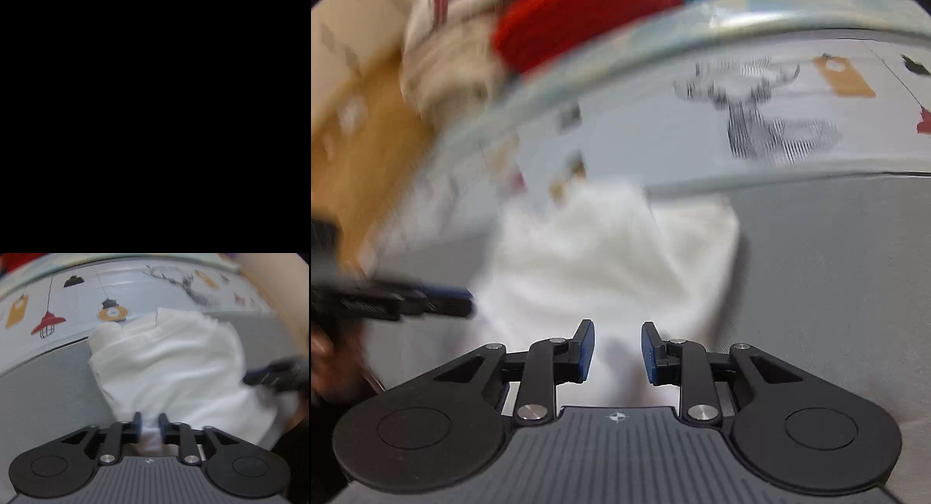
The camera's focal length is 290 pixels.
- Distance (the grey mat @ 833,271, pixel 780,207): 2.7 inches
- the grey mat @ 833,271 depth: 6.2 inches
- Euclidean pixel 537,403–pixel 424,231: 29.1 inches
- distance from camera to pixel 424,231: 24.4 inches
- farther of pixel 537,403 and pixel 837,134: Pixel 837,134
- nearer the camera, pixel 780,207 or pixel 545,92: Pixel 780,207
- depth to pixel 425,205: 28.9 inches
- depth at pixel 704,68: 14.1 inches
